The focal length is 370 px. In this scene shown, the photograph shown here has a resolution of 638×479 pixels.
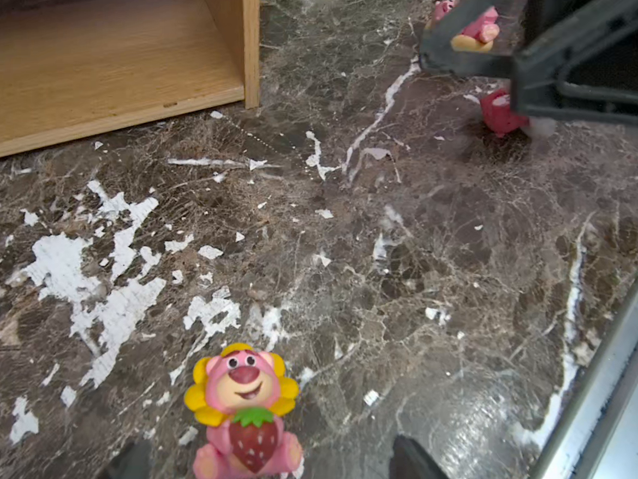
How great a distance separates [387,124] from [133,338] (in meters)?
0.247

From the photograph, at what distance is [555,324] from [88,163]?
336 mm

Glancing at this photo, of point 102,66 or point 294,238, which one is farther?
point 102,66

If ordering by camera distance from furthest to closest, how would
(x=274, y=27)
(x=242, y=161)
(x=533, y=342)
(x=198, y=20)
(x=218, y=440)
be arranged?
(x=274, y=27), (x=198, y=20), (x=242, y=161), (x=533, y=342), (x=218, y=440)

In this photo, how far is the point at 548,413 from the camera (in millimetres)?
223

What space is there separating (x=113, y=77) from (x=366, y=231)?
22.6 cm

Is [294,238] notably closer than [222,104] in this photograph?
Yes

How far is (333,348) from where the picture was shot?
220mm

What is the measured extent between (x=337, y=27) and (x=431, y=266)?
250 millimetres

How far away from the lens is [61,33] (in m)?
0.292

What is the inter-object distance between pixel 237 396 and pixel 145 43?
0.282m

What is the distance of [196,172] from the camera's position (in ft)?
0.877

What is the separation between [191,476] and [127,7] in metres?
0.359

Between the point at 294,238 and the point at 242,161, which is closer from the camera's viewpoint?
the point at 294,238

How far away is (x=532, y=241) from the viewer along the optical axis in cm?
28.0

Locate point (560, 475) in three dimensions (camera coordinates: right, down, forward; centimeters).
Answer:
(12.5, 11.7, 20.8)

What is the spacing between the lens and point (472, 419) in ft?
0.703

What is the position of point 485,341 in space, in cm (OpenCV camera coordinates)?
(9.9, 5.9, 23.8)

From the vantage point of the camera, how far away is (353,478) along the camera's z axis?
190 millimetres

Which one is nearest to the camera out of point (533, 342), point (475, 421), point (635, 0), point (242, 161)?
point (635, 0)

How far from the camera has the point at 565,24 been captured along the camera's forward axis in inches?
5.05

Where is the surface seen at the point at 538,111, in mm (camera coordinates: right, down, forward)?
(73, -40, 136)

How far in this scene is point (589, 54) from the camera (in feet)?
0.420
